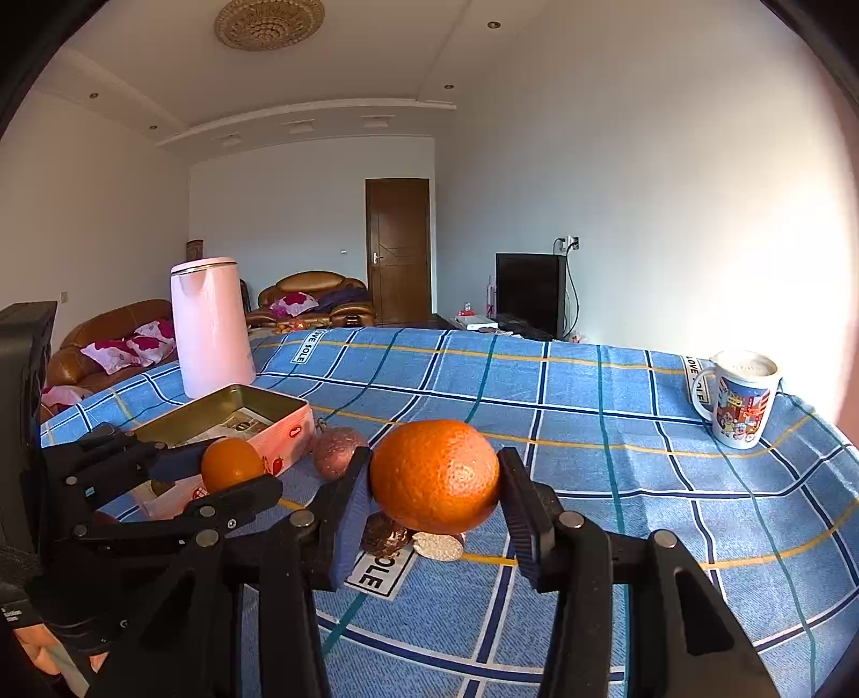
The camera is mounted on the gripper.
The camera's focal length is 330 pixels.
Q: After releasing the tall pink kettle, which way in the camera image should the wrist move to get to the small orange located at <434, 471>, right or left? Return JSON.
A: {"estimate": "right"}
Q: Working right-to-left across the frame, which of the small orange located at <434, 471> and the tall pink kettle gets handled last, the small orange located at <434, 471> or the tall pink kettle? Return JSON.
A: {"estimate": "the tall pink kettle"}
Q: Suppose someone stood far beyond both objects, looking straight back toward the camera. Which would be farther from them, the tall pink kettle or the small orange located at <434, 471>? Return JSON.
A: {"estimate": "the small orange"}
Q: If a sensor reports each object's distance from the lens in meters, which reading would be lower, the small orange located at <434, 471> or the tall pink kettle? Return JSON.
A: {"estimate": "the small orange"}
